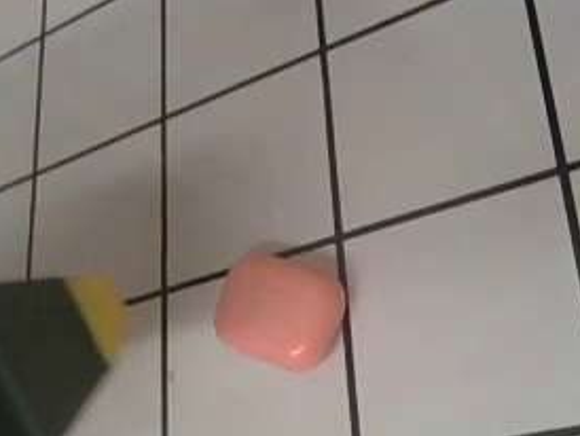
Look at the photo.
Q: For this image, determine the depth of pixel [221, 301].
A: 371 mm
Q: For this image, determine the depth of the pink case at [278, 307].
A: 349 mm
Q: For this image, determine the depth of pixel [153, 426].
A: 389 mm
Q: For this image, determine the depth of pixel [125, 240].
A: 444 mm
